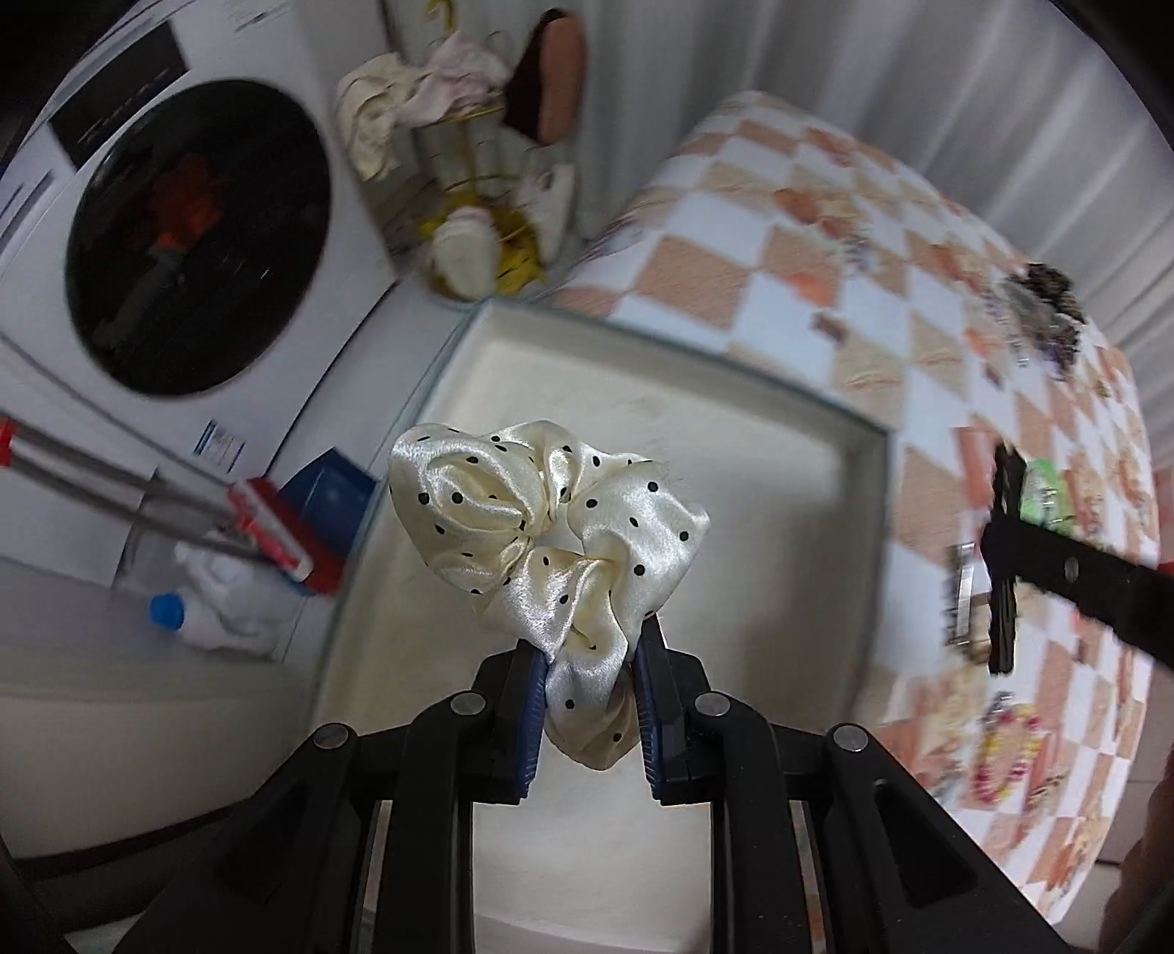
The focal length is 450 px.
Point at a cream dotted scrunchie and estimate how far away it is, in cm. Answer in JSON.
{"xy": [569, 541], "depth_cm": 10.3}
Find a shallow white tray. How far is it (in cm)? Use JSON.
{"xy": [588, 866], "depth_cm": 15.6}
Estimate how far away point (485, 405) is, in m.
0.215
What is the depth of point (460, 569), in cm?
10.3
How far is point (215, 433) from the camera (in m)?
0.575
